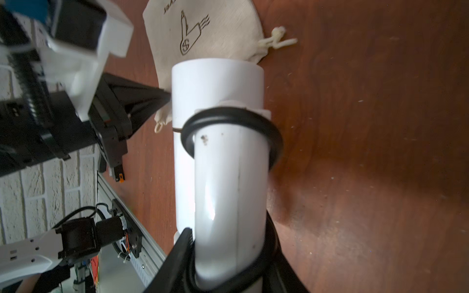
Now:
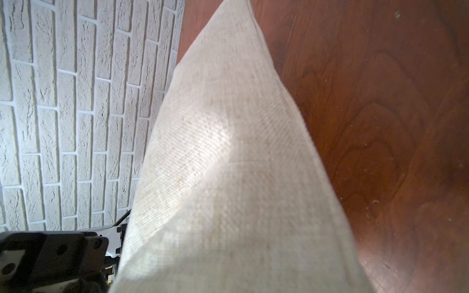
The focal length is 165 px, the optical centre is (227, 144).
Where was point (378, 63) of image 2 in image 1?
out of view
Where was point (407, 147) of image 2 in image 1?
[297, 17]
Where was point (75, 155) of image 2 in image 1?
out of view
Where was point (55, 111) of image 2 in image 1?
out of view
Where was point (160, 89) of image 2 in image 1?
hidden
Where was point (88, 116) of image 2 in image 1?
out of view
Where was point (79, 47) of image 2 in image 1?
out of view
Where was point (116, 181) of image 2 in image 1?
[37, 197]
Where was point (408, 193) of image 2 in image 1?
[304, 52]
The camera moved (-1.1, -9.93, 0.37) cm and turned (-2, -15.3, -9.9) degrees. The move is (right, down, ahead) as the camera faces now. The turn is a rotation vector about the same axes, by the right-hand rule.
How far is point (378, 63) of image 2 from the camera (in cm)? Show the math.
Same point in image 1: out of view, so can't triangulate
Depth ≈ 13.2 cm
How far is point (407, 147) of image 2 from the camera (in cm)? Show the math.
Same point in image 1: (297, 17)
Lens distortion: small, but non-square pixels can throw off triangulation
Depth ≈ 11.9 cm
